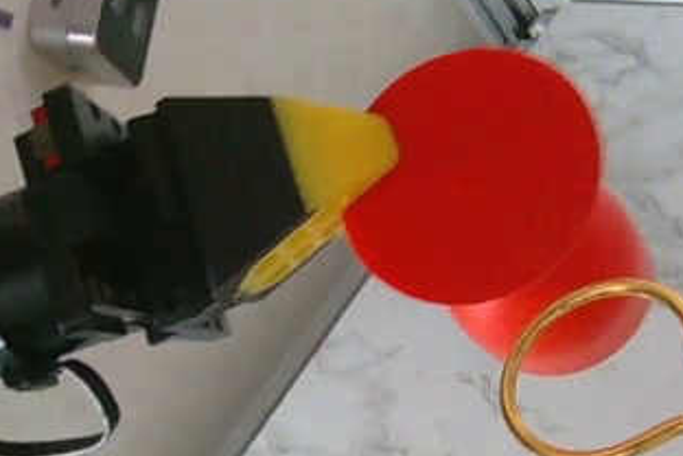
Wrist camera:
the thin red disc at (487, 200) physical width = 5.5 cm.
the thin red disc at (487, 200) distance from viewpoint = 24.2 cm.
